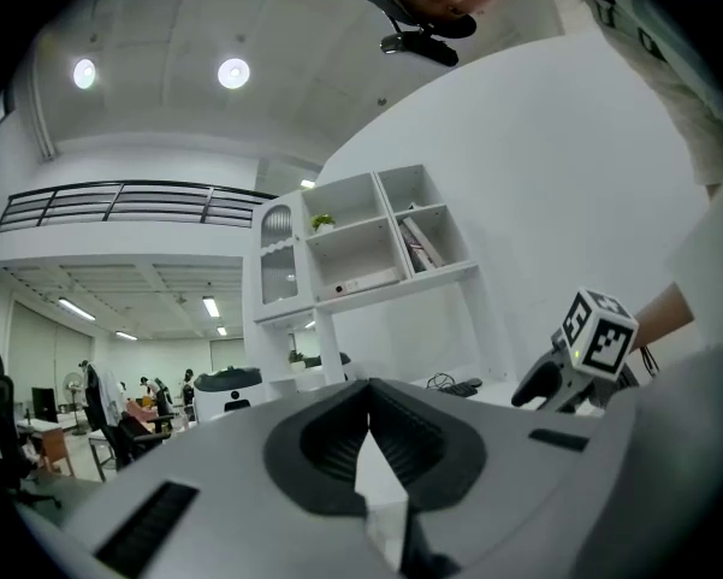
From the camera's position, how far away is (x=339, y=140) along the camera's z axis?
4220mm

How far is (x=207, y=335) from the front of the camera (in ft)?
13.505

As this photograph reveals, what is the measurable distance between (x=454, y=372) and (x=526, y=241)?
742 mm

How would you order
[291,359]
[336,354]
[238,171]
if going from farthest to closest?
[238,171] > [336,354] > [291,359]

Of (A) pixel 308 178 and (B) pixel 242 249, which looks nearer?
(B) pixel 242 249

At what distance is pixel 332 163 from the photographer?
7.832ft

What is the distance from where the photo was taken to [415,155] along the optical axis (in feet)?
4.031

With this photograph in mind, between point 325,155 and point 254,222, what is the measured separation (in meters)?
4.248

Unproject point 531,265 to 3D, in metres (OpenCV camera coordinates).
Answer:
(0.804, -0.117, 0.670)

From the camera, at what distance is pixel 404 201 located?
1.101 metres

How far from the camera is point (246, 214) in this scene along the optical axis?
100.76 inches

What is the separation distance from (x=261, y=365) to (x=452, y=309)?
1.062 meters

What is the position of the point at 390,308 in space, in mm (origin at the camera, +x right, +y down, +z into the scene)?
(230, 154, 1433)

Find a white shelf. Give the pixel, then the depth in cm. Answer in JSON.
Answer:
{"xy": [365, 244], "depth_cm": 98.0}

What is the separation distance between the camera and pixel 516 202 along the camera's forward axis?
2.326 feet

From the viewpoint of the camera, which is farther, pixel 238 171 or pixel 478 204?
pixel 238 171

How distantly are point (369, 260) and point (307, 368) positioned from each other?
0.646 metres

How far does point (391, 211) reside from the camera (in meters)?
0.808
